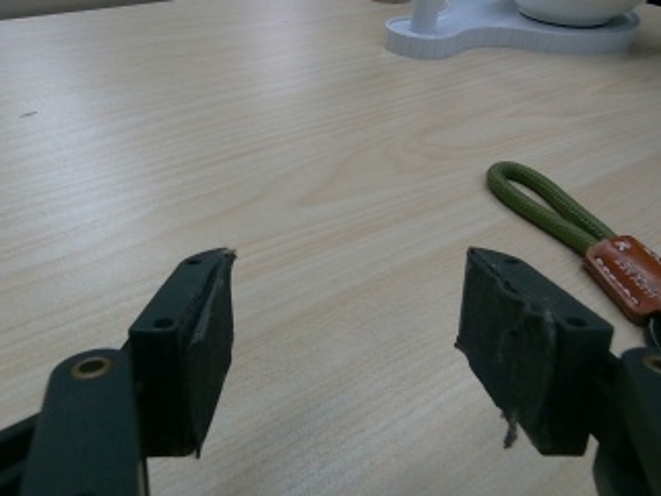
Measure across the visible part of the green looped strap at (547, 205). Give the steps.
Physical span ≈ 5.8 cm
Edge pixels: (493, 167), (595, 240)
Span in pixels = √((595 - 493)² + (240 - 167)²) = 125 px
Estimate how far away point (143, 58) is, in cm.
32.2
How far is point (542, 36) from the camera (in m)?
0.355
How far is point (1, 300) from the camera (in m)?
0.154
